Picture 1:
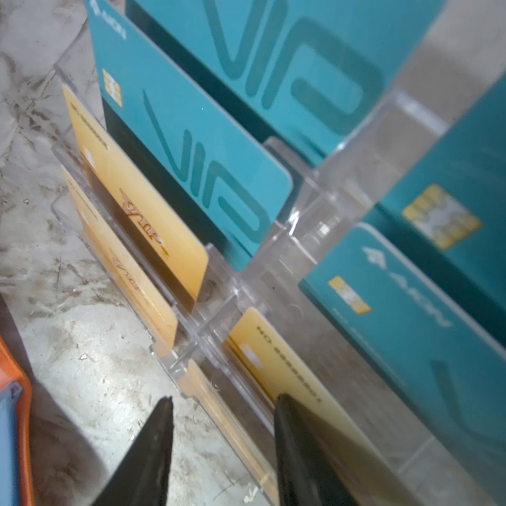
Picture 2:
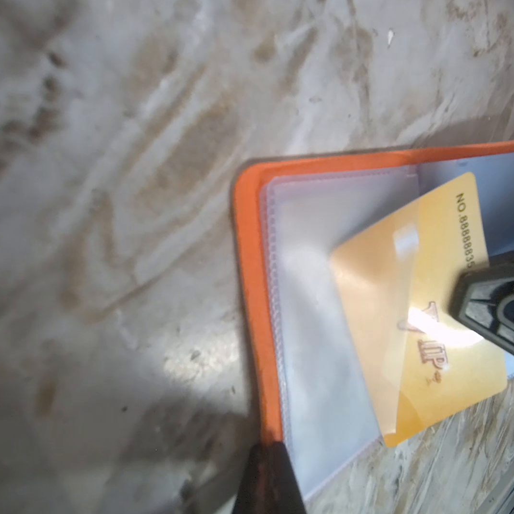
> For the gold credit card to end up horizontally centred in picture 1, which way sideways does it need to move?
Right.
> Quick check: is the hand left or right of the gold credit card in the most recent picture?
Left.
